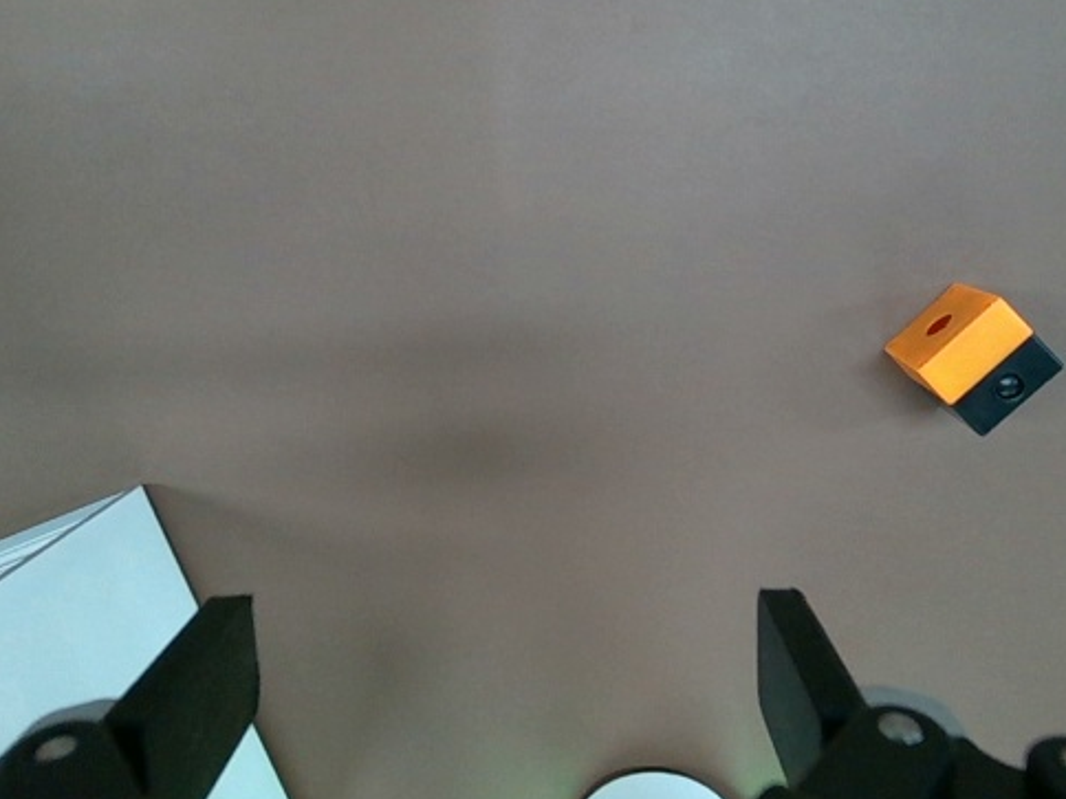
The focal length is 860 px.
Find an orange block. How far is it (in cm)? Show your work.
Pixel: (967, 331)
Edges: (915, 379), (1003, 299)
Size in pixels = sqrt((1003 - 915)^2 + (379 - 299)^2) = 119 px
Physical size ≈ 7.6 cm
Distance = focal length * physical size / size in pixels = 860 * 7.6 / 119 = 54.9 cm
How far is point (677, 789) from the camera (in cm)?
68.1
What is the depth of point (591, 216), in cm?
62.8
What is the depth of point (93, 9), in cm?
62.3
